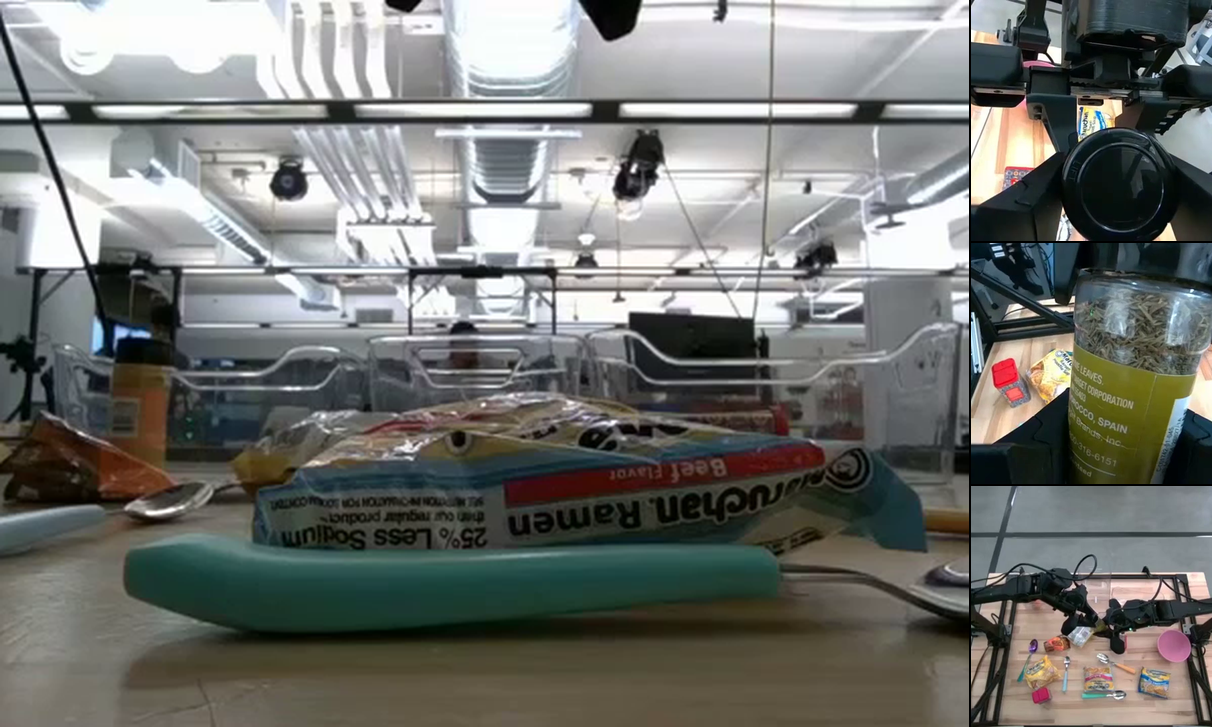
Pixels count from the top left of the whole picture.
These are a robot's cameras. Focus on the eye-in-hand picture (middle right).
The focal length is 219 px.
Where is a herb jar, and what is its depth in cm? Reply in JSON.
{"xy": [1136, 377], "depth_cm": 5.8}
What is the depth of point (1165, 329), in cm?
5.4
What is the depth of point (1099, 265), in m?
0.058
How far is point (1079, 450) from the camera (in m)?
0.072
